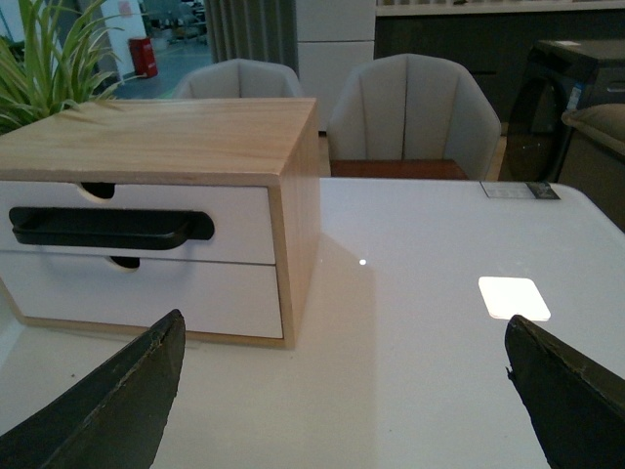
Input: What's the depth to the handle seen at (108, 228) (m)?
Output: Roughly 0.343 meters.
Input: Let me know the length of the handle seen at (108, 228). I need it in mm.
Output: It's about 186 millimeters long.
